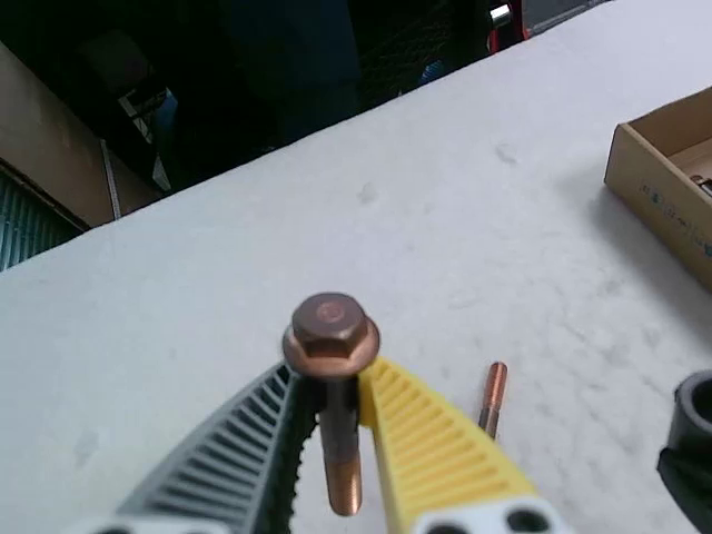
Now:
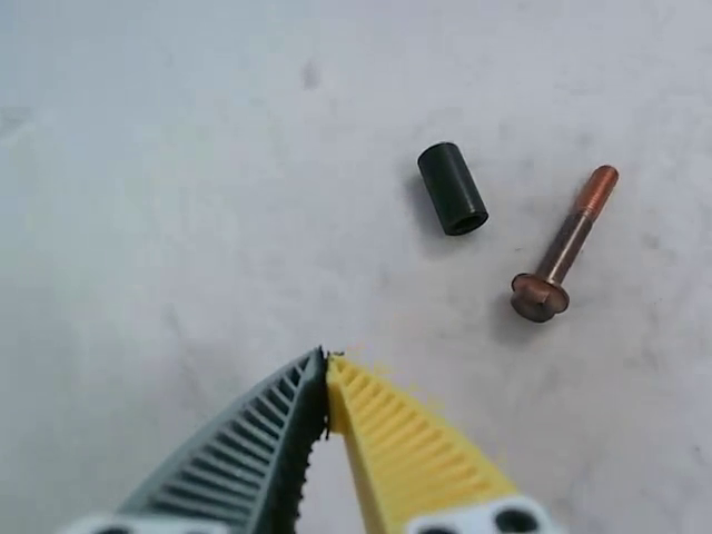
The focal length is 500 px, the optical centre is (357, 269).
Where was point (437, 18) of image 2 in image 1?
[357, 278]
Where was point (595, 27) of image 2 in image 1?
[464, 254]
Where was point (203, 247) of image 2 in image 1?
hidden
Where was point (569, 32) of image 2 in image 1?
[447, 264]
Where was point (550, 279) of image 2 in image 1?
hidden
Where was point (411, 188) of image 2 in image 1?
hidden
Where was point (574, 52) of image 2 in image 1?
[455, 278]
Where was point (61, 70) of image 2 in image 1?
[104, 398]
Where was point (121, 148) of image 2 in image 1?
[160, 448]
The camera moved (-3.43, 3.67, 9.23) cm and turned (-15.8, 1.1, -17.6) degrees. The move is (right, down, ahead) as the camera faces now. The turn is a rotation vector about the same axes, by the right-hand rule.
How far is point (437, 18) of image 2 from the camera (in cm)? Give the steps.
Same point in image 1: (357, 278)
Lens distortion: small
With the camera's turn undone = (357, 278) rotated by (15.8, -1.1, 17.6) degrees = (366, 137)
Disparity in y = 137 − 18 = 119 px
Pixels from centre = 137 − 269 = -132 px
Depth = (focal length × move down − pixels from centre × move ahead) ÷ disparity = (500 × 3.67 − (-132) × 9.23) ÷ 119 = (1835 − (-1218.36)) ÷ 119 = 3053.36 ÷ 119 = 25.7 cm
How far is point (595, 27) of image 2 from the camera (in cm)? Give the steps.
Same point in image 1: (464, 254)
Lens distortion: small
With the camera's turn undone = (464, 254) rotated by (15.8, -1.1, 17.6) degrees = (479, 148)
Disparity in y = 148 − 27 = 121 px
Pixels from centre = 148 − 269 = -121 px
Depth = (focal length × move down − pixels from centre × move ahead) ÷ disparity = (500 × 3.67 − (-121) × 9.23) ÷ 121 = (1835 − (-1116.83)) ÷ 121 = 2951.83 ÷ 121 = 24.4 cm
